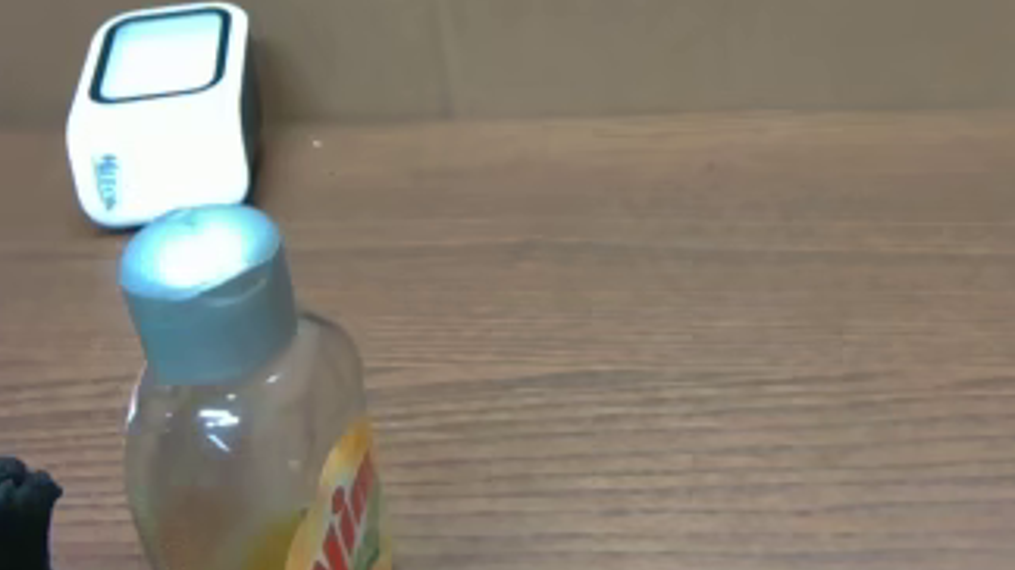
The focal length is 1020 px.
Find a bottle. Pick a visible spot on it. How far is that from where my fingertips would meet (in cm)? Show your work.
Where the fingertips would meet: at (580, 516), depth ≈ 9.5 cm
Bottle: at (255, 490), depth ≈ 20.2 cm
Forward = object depth − fingertip depth = 20.2 − 9.5 = 10.7 cm
Right of the fingertips ≈ -6.5 cm
Down from the fingertips ≈ 3.5 cm
Straight-line distance = √(forward² + right² + down²) = √(10.7² + (-6.5)² + 3.5²) = 13.0 cm
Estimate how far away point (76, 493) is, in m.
0.37
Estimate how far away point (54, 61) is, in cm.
68.4
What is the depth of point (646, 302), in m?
0.46
